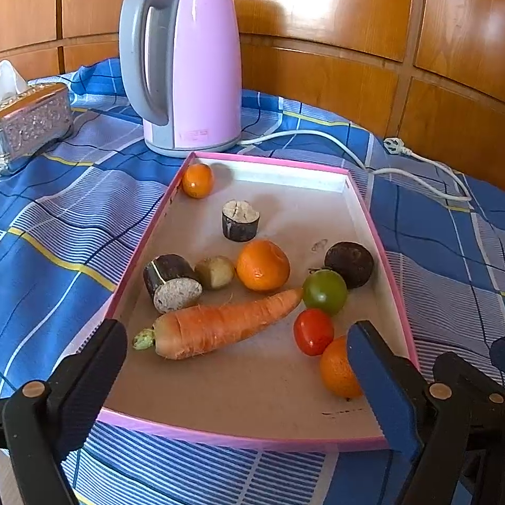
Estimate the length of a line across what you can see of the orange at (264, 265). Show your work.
True size ≈ 3.9 cm
Edges: (235, 265), (289, 265)
Apparent size = 289 - 235 = 54 px
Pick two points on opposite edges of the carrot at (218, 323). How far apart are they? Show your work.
True size ≈ 2.5 cm
Edges: (214, 307), (224, 346)
Apparent size = sqrt((224 - 214)^2 + (346 - 307)^2) = 40 px
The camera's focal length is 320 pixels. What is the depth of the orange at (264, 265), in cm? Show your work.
Depth = focal length * true size / apparent size = 320 * 3.9 / 54 = 23.1 cm
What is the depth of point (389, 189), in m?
0.37
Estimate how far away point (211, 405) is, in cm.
16.7
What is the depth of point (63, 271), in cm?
24.0
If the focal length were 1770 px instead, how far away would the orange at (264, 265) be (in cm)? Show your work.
Depth = focal length * true size / apparent size = 1770 * 3.9 / 54 = 127.8 cm
